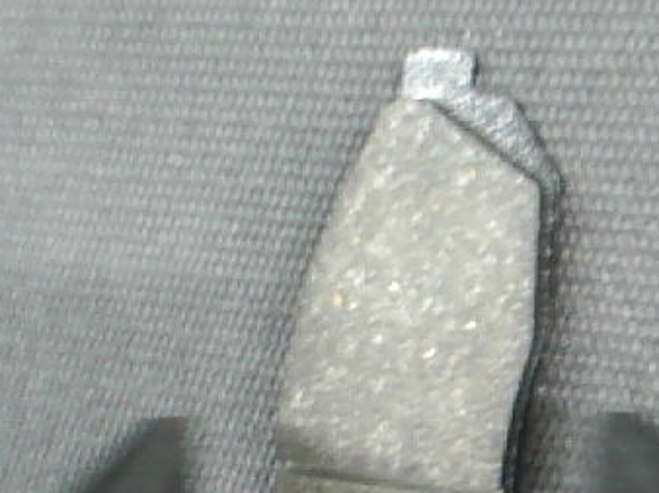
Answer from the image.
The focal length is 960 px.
> Are the camera and point <65, 308> separated by more than 90mm? Yes or no?
yes
> Measure how much further back point <162, 225> is relative to point <461, 359>. Measure in mm.
43mm
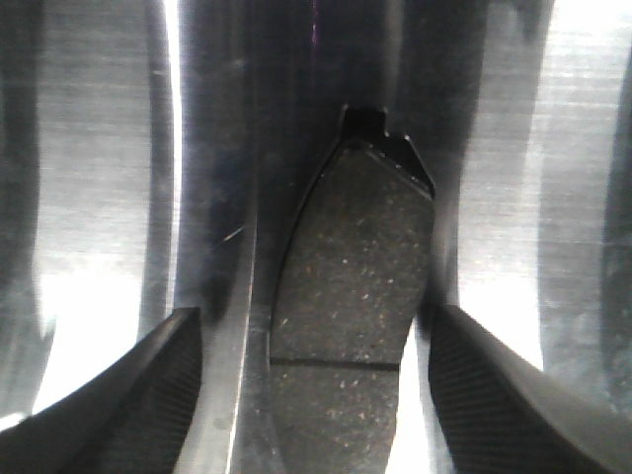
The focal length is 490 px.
> Are the camera and point <299, 251> separated by more than 50mm? Yes or no?
yes
